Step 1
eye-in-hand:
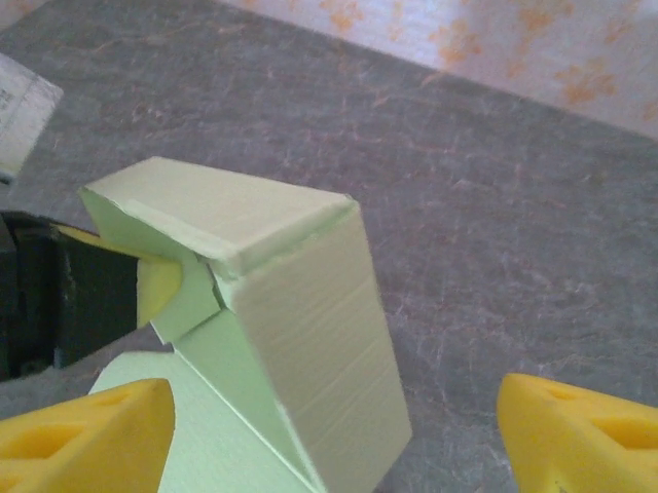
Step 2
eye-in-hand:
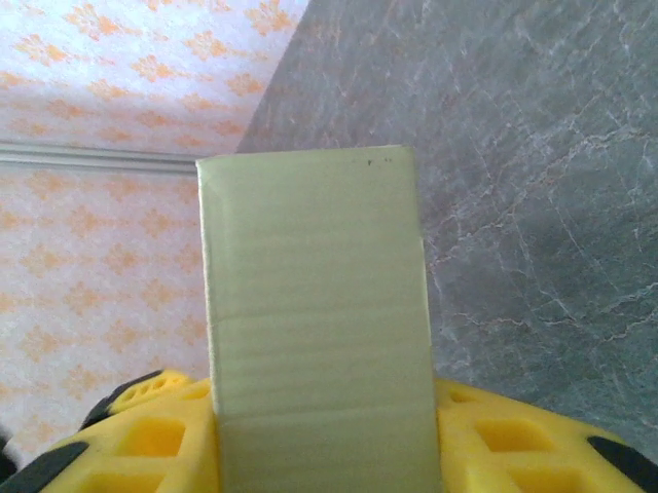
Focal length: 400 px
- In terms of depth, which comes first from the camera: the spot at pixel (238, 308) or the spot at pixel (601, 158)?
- The spot at pixel (238, 308).
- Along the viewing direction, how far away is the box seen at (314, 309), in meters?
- 0.071 m.
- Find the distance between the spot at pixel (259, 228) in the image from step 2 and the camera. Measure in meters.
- 0.071 m.
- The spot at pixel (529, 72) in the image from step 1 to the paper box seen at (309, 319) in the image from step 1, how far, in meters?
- 0.447 m.
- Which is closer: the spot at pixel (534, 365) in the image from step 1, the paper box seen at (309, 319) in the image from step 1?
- The paper box seen at (309, 319) in the image from step 1.
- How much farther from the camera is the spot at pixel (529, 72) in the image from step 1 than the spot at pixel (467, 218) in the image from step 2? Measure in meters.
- 0.204 m.
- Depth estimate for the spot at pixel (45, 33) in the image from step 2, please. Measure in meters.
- 0.460 m.
